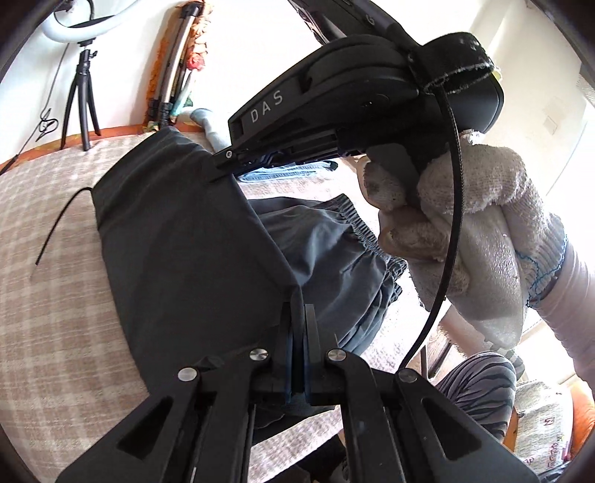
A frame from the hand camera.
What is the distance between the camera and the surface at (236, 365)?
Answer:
7.0 cm
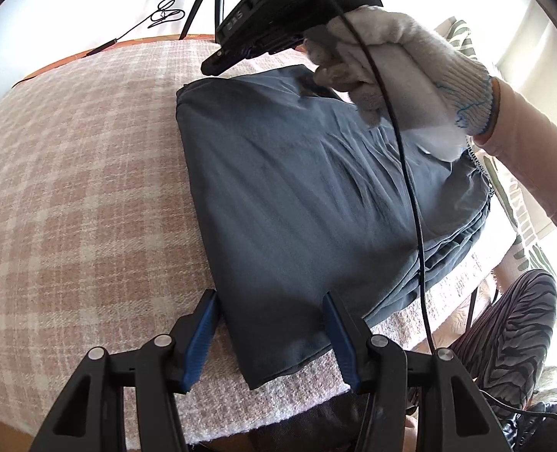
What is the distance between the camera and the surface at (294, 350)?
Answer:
11.1 cm
